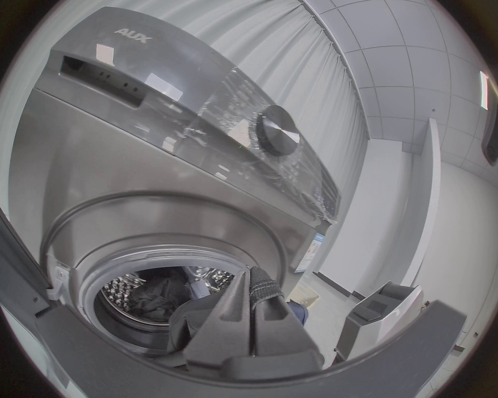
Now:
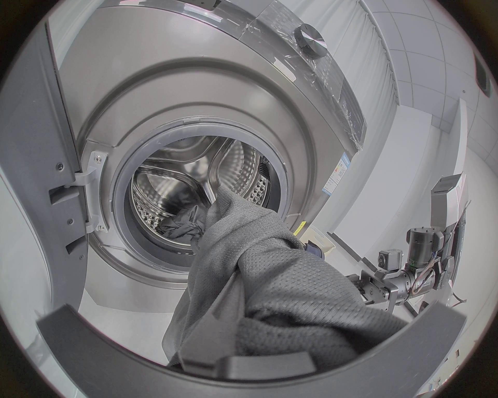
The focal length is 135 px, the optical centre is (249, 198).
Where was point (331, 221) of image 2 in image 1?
[316, 261]
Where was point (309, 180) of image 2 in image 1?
[280, 270]
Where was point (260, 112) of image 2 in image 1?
[217, 232]
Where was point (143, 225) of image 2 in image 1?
[116, 311]
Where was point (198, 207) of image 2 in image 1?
[171, 282]
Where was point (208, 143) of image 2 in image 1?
hidden
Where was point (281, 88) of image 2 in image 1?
[239, 206]
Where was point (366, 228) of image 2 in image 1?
[351, 263]
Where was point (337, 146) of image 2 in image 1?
[309, 231]
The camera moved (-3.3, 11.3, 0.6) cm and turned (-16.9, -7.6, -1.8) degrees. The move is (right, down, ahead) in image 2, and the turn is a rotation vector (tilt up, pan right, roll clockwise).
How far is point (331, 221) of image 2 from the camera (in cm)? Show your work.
In image 1: (316, 261)
Lens distortion: too large to triangulate
Estimated depth: about 211.8 cm
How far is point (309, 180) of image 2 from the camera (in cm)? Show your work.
In image 1: (280, 270)
Lens distortion: too large to triangulate
Estimated depth: about 28.0 cm
